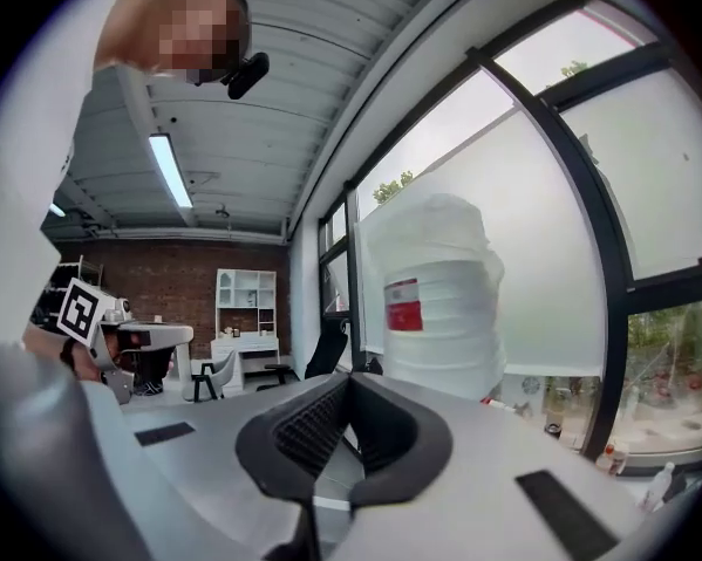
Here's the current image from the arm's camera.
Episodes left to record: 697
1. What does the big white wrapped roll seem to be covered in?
Clear plastic wrap
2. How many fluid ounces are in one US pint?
There are 16 US fluid ounces in one US pint.
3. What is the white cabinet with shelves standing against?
A brick wall
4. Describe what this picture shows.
A wide-angle view past a black gripper shows a bright room with large windows, a tall white plastic-wrapped object with a red label, and office furniture in the background.
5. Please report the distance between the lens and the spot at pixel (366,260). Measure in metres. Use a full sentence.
In camera coordinates, the spot at pixel (366,260) has a depth of 1.65 m.
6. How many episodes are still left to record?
697 episodes
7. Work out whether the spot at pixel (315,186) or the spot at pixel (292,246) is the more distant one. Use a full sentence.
Between the spot at pixel (315,186) and the spot at pixel (292,246), the object deeper in the scene is the spot at pixel (292,246).
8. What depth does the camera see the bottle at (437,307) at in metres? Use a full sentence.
Relative to the camera, the bottle at (437,307) sits at a depth of 0.28 m.
